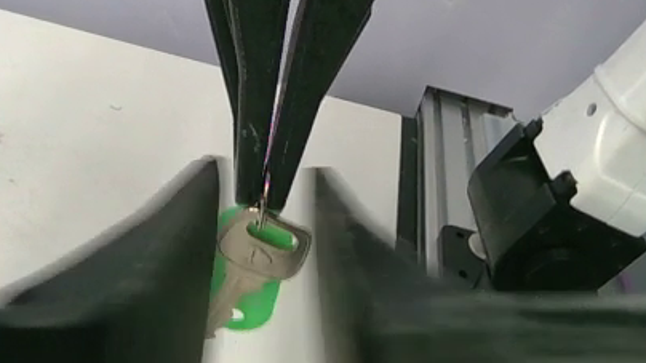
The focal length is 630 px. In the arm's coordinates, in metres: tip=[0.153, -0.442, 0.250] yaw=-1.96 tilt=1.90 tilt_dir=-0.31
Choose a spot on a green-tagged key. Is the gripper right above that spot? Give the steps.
Green-tagged key: at (256, 256)
Spot straight below the gripper: (235, 285)
Gap right in the image: about 0.004 m
Gap up in the image: about 0.006 m
Image right, in the arm's axes = (cos(yaw), sin(yaw)) = (cos(-1.96), sin(-1.96)) = (-0.379, -0.925)
Image up, in the arm's axes = (-sin(yaw), cos(yaw)) = (0.925, -0.379)
Move = gap right * image right + gap up * image up = 0.004 * (-0.379, -0.925) + 0.006 * (0.925, -0.379) = (0.004, -0.006) m
New position = tip + move = (0.153, -0.442) + (0.004, -0.006) = (0.157, -0.448) m
Length of the move = sqrt(0.004^2 + (-0.006)^2) = 0.007 m
Lined up (within 0.02 m)? 0.007 < 0.02, so yes
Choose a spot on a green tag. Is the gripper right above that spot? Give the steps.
Green tag: at (256, 306)
Spot straight below the gripper: (235, 285)
Gap right in the image: about 0.007 m
Gap up in the image: about 0.004 m
Image right, in the arm's axes = (cos(yaw), sin(yaw)) = (cos(-1.96), sin(-1.96)) = (-0.379, -0.925)
Image up, in the arm's axes = (-sin(yaw), cos(yaw)) = (0.925, -0.379)
Move = gap right * image right + gap up * image up = 0.007 * (-0.379, -0.925) + 0.004 * (0.925, -0.379) = (0.001, -0.008) m
New position = tip + move = (0.153, -0.442) + (0.001, -0.008) = (0.154, -0.450) m
Length of the move = sqrt(0.001^2 + (-0.008)^2) = 0.008 m
Lined up (within 0.02 m)? 0.008 < 0.02, so yes
